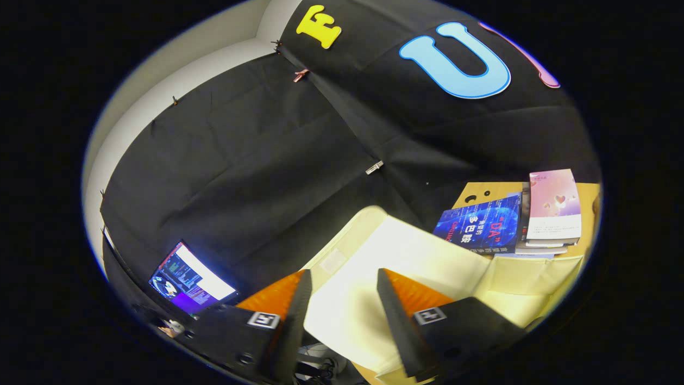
Q1. At what distance from the camera does point <421, 171> appear?
A) 0.475 metres
B) 0.176 metres
C) 0.289 metres
D) 0.780 metres
A1. D

Q2. What is the depth value of point <211, 240>?
A) 0.590 metres
B) 1.142 metres
A2. A

Q3. What's the distance between point <207, 134> and point <399, 159>?
A) 0.437 metres
B) 0.945 metres
C) 2.044 metres
D) 0.202 metres
A3. B

Q4. Estimate the true distance between point <421, 171> and point <211, 240>.
A) 1.851 metres
B) 1.019 metres
A4. B

Q5. how much further back is point <357, 192> compared to point <434, 140>
A) 0.095 metres
B) 0.178 metres
C) 0.332 metres
D) 0.619 metres
A5. B

Q6. Please compute the straight-line distance between point <484, 150> and point <434, 140>.
A) 0.224 metres
B) 0.116 metres
A6. A

Q7. If I'm looking through this camera, how far away is point <484, 150>?
A) 0.308 metres
B) 0.471 metres
A7. B

